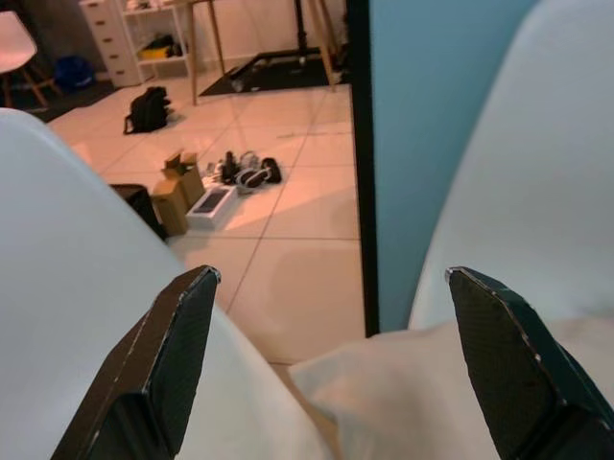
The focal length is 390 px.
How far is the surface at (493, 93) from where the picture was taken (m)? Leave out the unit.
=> 0.410
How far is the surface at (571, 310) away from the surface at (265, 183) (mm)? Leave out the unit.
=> 1197
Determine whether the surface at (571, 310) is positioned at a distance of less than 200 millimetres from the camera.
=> No.
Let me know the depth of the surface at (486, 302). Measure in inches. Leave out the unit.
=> 3.5
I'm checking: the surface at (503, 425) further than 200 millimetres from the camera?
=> No.
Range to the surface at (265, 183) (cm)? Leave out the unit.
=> 150.8
